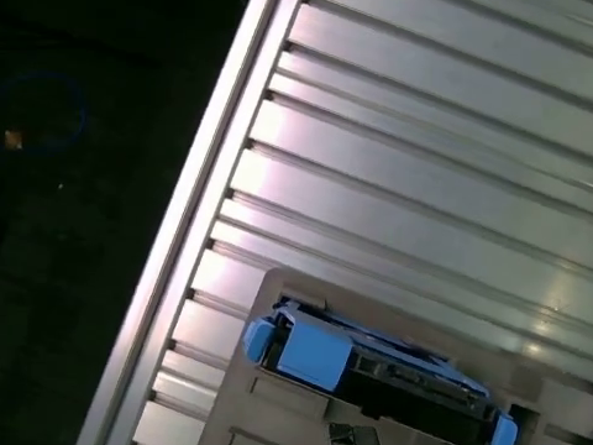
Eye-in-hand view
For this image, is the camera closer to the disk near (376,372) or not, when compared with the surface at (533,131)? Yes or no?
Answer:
yes
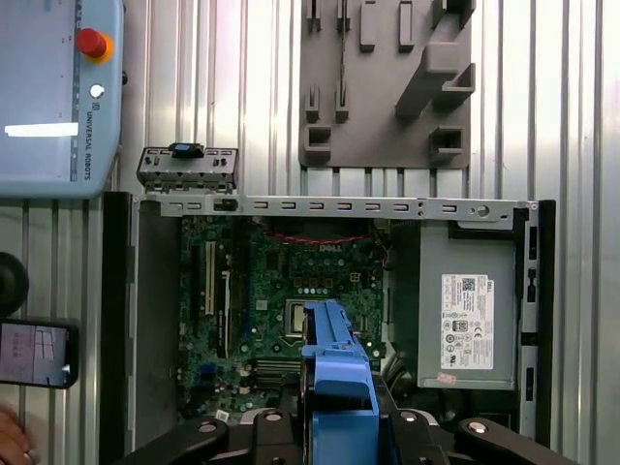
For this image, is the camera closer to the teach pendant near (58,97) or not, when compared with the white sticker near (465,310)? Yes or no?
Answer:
no
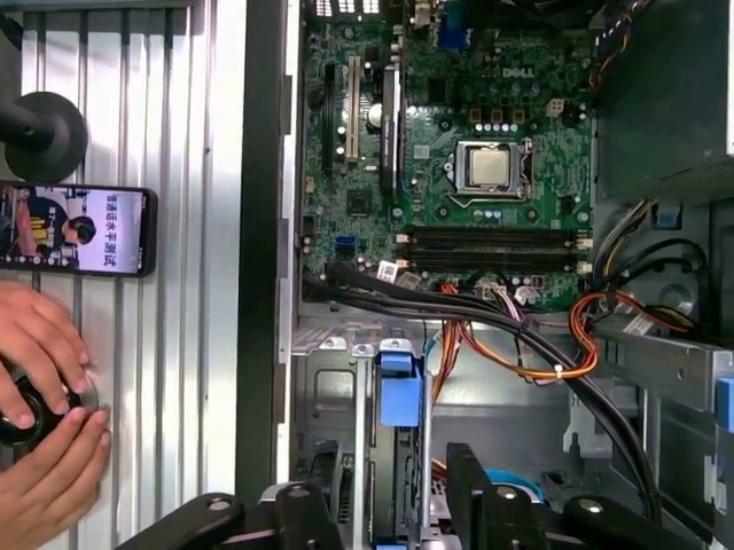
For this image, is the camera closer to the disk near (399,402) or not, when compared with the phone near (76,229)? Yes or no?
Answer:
yes
